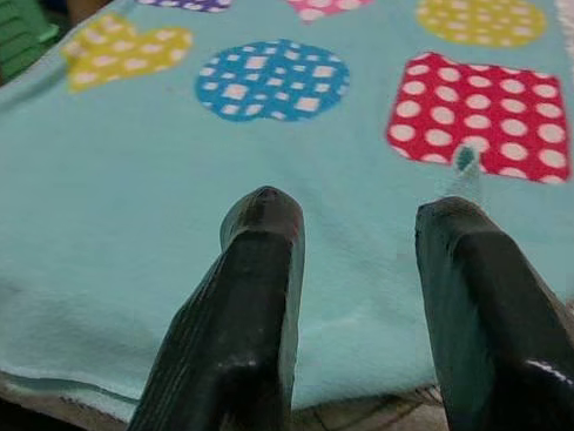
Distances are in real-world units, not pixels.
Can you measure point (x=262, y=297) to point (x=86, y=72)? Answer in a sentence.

That's roughly 427 millimeters.

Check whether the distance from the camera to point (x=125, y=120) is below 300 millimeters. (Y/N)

N.

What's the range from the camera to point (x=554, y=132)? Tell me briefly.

355 millimeters.

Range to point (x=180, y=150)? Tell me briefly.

Estimated at 352 millimeters.

